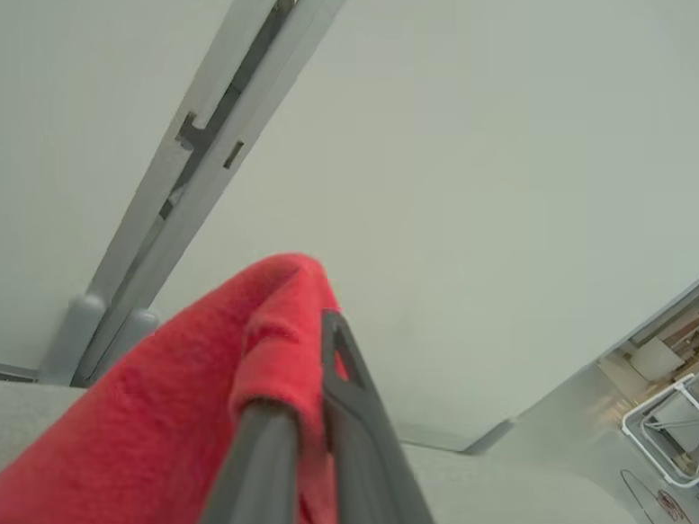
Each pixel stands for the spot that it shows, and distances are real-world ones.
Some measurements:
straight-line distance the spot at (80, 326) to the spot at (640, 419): 359cm
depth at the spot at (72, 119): 40cm
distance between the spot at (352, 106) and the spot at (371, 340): 41cm
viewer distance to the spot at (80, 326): 53cm
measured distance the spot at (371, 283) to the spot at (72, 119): 44cm
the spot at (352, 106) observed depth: 49cm
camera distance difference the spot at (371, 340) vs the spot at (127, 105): 35cm
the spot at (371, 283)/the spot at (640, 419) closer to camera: The spot at (371, 283)
